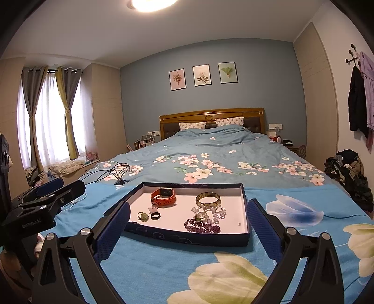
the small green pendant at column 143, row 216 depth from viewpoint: 30 cm.
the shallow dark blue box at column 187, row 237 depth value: 21 cm.
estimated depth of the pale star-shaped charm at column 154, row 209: 32 cm.
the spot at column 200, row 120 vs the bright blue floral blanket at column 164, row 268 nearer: The bright blue floral blanket at column 164, row 268.
